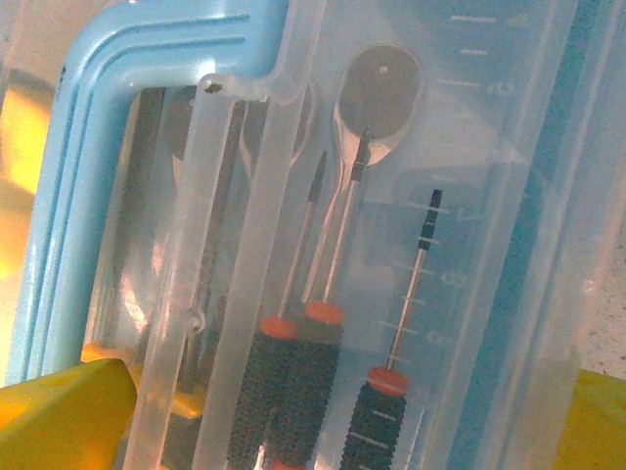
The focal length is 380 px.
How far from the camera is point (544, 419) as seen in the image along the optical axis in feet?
0.27

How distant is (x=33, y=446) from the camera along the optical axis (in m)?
0.06

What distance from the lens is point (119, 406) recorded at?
89mm

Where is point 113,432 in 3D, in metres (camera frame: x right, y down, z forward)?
(-0.046, 0.044, 0.087)

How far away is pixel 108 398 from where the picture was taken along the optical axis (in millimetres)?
85

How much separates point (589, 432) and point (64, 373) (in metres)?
0.10

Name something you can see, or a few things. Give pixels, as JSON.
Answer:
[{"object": "lid", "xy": [469, 196]}]

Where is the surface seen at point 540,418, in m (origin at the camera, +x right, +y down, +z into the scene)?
(0.049, 0.039, 0.082)

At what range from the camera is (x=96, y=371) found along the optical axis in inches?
3.28

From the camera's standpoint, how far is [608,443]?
0.06m

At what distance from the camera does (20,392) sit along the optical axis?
7.5cm

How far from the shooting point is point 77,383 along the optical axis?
7.8 cm
